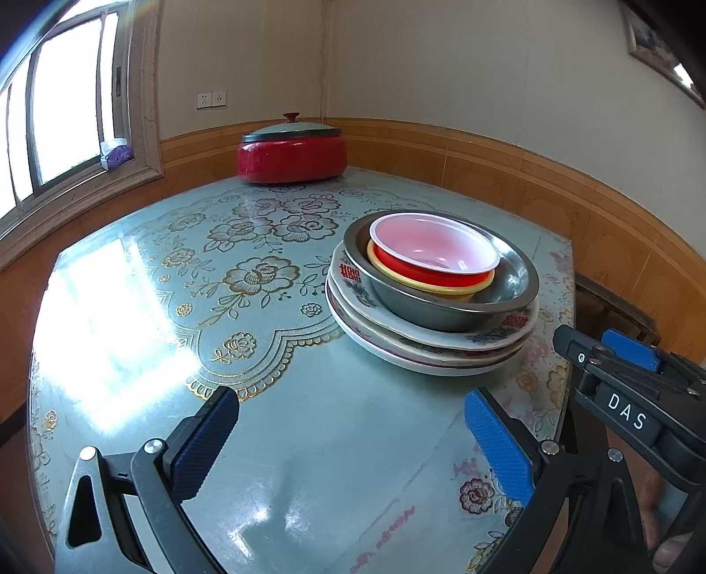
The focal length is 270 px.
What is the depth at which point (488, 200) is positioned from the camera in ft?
3.911

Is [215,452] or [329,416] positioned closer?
[215,452]

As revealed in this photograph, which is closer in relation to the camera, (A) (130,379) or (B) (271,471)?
(B) (271,471)

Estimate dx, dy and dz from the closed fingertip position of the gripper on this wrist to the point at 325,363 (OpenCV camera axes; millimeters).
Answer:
(-21, 11, 90)

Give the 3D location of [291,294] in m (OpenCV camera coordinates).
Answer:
(-0.064, -0.014, 0.289)

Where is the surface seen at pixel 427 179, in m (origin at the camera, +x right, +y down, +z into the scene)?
(0.430, -0.725, 1.361)

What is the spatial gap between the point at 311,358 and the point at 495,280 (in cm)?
18.8

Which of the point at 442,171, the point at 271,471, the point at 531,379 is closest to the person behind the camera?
the point at 271,471

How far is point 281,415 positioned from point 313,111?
75.39 inches

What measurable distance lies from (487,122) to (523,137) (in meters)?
0.193

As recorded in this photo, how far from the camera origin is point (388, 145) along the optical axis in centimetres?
140.2

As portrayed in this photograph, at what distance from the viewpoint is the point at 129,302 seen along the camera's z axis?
265 millimetres

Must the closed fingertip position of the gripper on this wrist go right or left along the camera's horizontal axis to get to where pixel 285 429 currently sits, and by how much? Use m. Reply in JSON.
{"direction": "left", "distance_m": 0.046}

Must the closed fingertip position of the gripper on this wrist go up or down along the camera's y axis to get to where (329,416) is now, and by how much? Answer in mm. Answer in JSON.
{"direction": "down", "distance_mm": 42}

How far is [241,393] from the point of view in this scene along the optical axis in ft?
0.628

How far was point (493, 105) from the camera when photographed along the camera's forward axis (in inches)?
35.45

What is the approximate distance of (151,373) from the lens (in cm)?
19.2

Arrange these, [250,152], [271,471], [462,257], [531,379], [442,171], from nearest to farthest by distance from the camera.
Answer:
[271,471], [531,379], [462,257], [250,152], [442,171]

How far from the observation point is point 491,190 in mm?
1154

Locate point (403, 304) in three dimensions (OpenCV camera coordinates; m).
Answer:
(0.036, -0.002, 0.189)

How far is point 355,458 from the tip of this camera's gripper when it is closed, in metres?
0.070

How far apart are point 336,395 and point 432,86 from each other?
1554 millimetres

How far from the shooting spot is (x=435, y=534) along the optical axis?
11.6 centimetres

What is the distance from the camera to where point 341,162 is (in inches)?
27.44

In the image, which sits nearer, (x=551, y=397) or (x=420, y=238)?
(x=551, y=397)

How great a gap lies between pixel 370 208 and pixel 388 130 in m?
1.206

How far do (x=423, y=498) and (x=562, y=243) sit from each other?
63.8 cm
